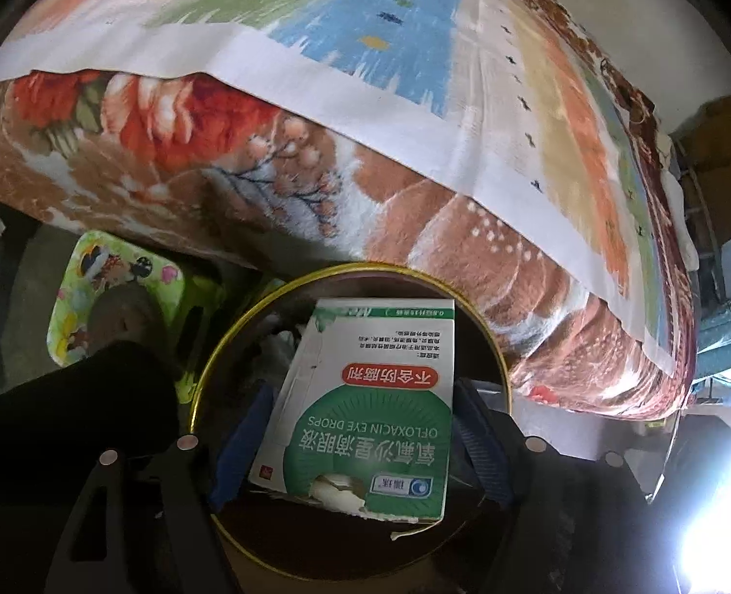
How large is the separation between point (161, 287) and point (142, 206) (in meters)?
0.207

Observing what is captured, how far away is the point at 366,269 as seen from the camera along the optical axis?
184mm

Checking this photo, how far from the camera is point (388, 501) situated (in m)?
0.081

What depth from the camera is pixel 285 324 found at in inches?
7.02

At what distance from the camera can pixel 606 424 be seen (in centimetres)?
127.8

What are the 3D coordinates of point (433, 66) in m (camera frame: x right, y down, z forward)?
(0.050, -0.167, 0.165)

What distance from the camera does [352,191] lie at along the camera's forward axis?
0.151 meters

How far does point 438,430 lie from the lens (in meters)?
0.096

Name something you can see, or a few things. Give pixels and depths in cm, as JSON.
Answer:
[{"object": "floral blanket", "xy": [406, 222], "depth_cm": 16.3}]

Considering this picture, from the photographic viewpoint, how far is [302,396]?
0.113 meters

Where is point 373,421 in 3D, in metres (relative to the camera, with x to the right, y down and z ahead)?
(0.003, 0.045, 0.102)

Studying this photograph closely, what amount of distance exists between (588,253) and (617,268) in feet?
0.358

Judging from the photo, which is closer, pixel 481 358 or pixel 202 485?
pixel 202 485

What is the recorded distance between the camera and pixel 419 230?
0.547 feet

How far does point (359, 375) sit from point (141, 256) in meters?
0.398

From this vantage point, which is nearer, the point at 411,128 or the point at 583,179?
the point at 411,128

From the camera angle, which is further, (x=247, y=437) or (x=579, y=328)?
(x=579, y=328)

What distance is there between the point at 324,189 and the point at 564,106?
15.19 inches
